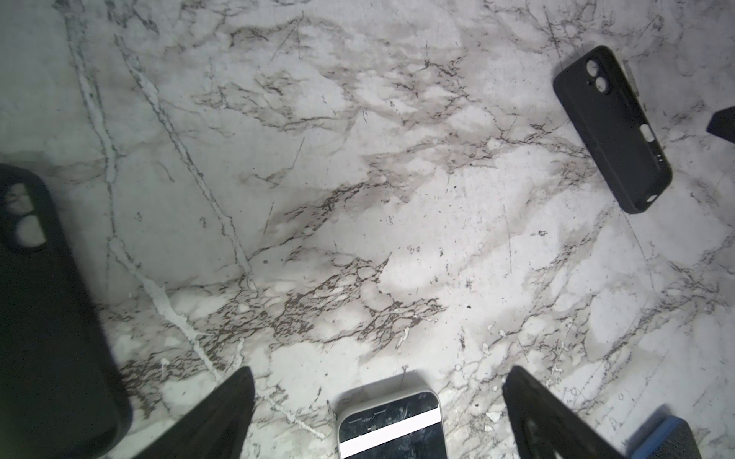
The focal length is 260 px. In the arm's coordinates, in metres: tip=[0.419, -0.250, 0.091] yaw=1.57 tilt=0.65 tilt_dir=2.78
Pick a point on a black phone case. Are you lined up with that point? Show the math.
Black phone case: at (606, 115)
Going straight down, the gripper lands at: (342, 332)
Gap right in the picture ≈ 0.260 m
Gap up in the picture ≈ 0.184 m
Picture right, in the arm's axes = (cos(yaw), sin(yaw)) = (cos(1.57), sin(1.57)) = (0.001, 1.000)
Picture up, in the arm's axes = (-sin(yaw), cos(yaw)) = (-1.000, 0.001)
Move = gap right · picture right + gap up · picture up = 0.260 · (0.001, 1.000) + 0.184 · (-1.000, 0.001) = (-0.184, 0.260) m
Target = tip + move = (0.419, -0.250) + (-0.184, 0.260) = (0.235, 0.010) m
Length of the move = √((-0.184)² + 0.260²) = 0.319 m
Lined up (within 0.02 m)? 0.319 ≥ 0.02, so no
